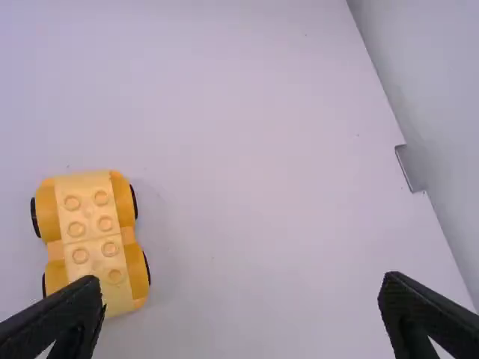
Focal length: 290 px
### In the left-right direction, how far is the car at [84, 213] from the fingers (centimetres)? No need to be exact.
Approximately 9 centimeters to the left.

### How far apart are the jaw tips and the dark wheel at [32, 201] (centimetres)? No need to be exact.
Around 15 centimeters to the dark wheel at [32, 201].

